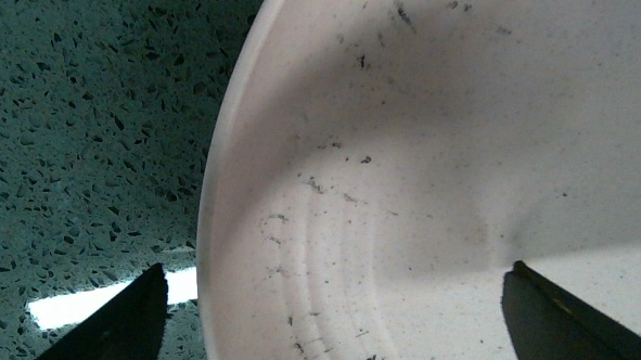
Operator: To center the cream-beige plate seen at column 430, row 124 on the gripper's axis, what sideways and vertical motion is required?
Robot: Right by 2.3 centimeters, up by 3.2 centimeters.
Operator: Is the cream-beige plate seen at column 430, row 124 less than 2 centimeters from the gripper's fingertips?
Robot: Nope.
